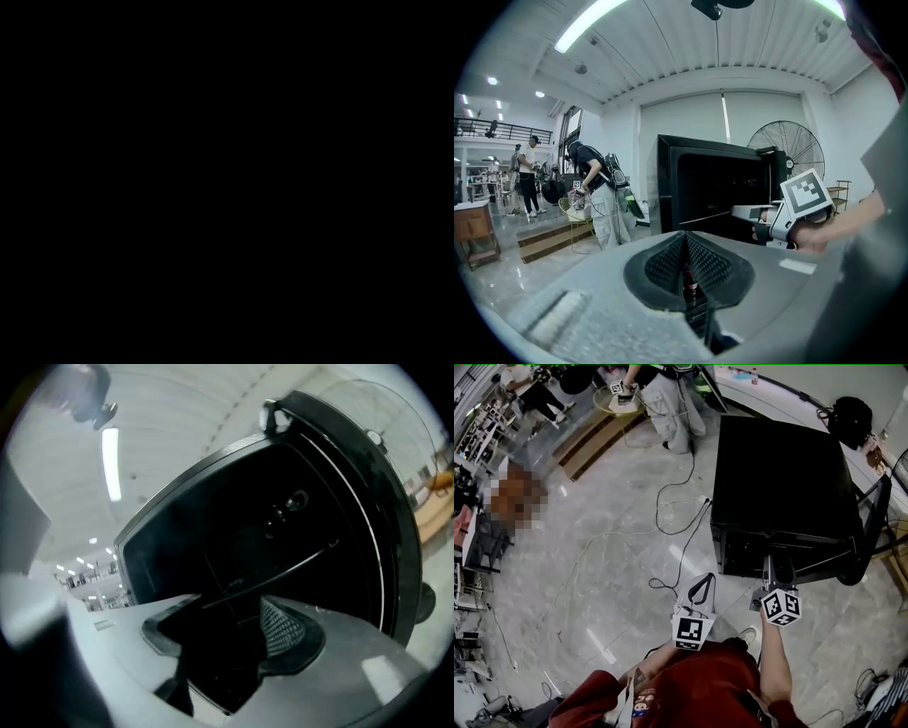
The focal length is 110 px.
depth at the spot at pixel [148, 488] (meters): 1.8
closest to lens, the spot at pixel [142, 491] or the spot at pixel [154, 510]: spot at pixel [154, 510]
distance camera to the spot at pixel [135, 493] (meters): 1.7
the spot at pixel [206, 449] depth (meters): 1.7
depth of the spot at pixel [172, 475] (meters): 1.8
